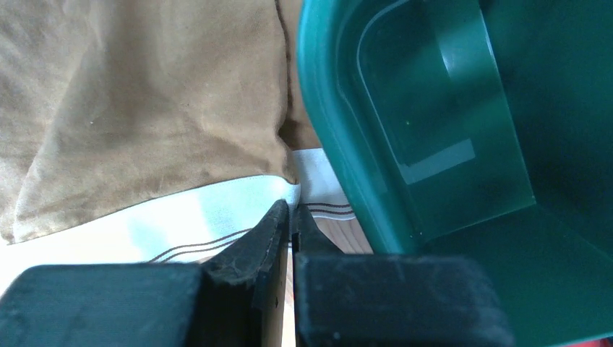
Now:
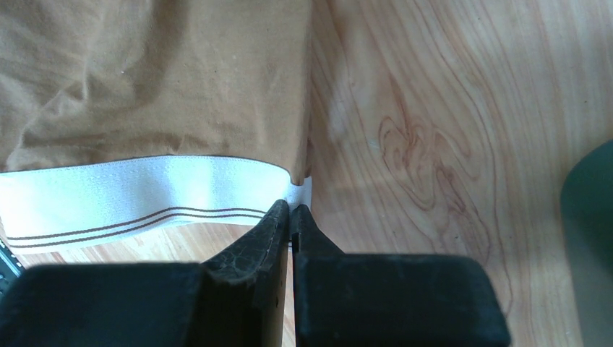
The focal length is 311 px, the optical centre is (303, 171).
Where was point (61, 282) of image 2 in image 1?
on the gripper
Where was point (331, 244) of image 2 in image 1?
on the gripper
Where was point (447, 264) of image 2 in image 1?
on the gripper
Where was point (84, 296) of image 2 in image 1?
on the gripper
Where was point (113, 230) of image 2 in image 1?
out of view
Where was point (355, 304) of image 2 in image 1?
on the gripper
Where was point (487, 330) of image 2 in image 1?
on the gripper
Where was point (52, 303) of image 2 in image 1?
on the gripper
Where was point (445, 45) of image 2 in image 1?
out of view
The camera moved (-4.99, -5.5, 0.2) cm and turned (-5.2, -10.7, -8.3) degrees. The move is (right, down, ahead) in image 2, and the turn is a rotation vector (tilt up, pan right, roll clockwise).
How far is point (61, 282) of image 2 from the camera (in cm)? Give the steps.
Match in image 1: it moves with the camera, so can't triangulate
Estimated depth ≈ 3.2 cm
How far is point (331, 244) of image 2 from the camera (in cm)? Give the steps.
Match in image 1: it moves with the camera, so can't triangulate
Estimated depth ≈ 9.4 cm
